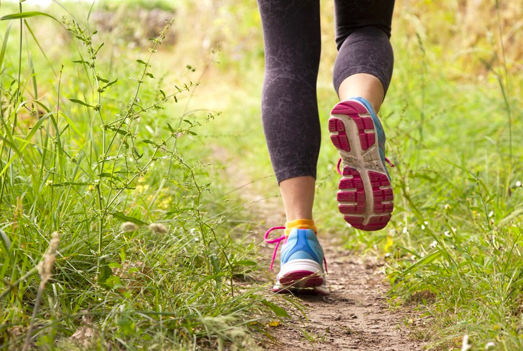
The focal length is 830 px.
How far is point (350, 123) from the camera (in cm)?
154.8
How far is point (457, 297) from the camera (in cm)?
156.5
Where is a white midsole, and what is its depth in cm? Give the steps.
Pixel: (359, 160)
Edge pixels: (358, 101), (368, 221)
Apparent span = sqrt((368 - 358)**2 + (221 - 101)**2) = 120 px
Real span ~ 22.7 cm
Distance from the camera = focal length * real span / apparent span = 830 * 22.7 / 120 = 157.0 cm
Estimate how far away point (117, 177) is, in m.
1.486
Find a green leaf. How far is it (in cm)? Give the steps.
Pixel: (127, 218)
Edge pixels: (109, 212), (148, 224)
Apparent span = sqrt((148 - 109)**2 + (224 - 212)**2) = 41 px
Real span ~ 7.1 cm
Distance from the camera = focal length * real span / apparent span = 830 * 7.1 / 41 = 143.7 cm
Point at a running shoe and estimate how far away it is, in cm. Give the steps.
Pixel: (361, 164)
Edge pixels: (351, 98), (371, 229)
Apparent span = sqrt((371 - 351)**2 + (229 - 98)**2) = 133 px
Real span ~ 25.0 cm
Distance from the camera = focal length * real span / apparent span = 830 * 25.0 / 133 = 156.0 cm
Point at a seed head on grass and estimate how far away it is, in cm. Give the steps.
Pixel: (48, 260)
Edge pixels: (40, 285), (56, 231)
Apparent span = sqrt((56 - 40)**2 + (285 - 231)**2) = 56 px
Real span ~ 7.8 cm
Distance from the camera = focal length * real span / apparent span = 830 * 7.8 / 56 = 115.6 cm
